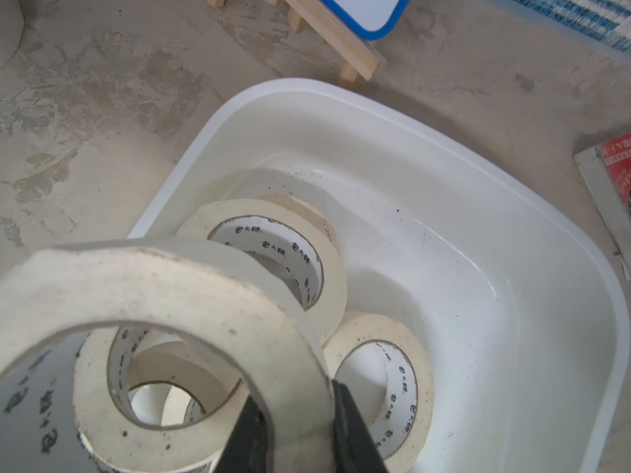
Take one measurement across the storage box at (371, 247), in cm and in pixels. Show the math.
True span: about 33.8 cm
Opposite edges: (221, 107), (598, 459)
Span in pixels = sqrt((598 - 221)^2 + (459 - 107)^2) = 516 px
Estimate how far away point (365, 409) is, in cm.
26.7
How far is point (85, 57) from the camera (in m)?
0.311
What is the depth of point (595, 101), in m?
0.312
